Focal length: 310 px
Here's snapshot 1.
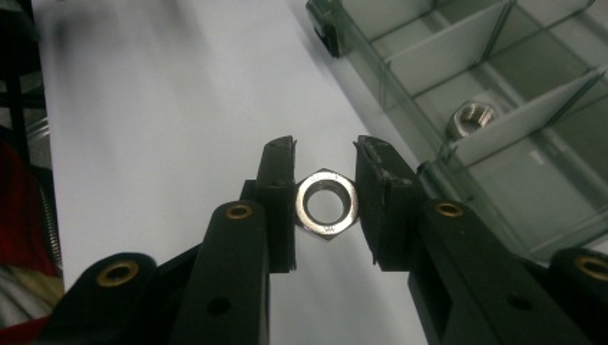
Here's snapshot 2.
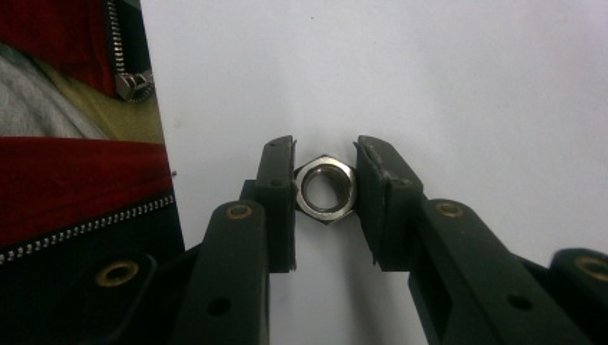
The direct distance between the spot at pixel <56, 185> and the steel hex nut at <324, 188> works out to 4 inches.
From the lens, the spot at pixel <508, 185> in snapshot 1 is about 6 inches away.
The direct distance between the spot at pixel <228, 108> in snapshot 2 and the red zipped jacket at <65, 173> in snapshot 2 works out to 3 inches.
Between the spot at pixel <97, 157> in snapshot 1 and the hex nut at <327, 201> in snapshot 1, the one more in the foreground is the hex nut at <327, 201> in snapshot 1.
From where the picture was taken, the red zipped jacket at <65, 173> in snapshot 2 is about 5 inches away.
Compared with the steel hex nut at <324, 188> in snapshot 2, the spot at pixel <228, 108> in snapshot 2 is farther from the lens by 1 inch.
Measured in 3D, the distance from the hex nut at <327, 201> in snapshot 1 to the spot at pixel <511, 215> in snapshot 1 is 3 inches.
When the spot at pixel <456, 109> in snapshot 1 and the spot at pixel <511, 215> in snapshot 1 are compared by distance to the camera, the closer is the spot at pixel <511, 215> in snapshot 1.
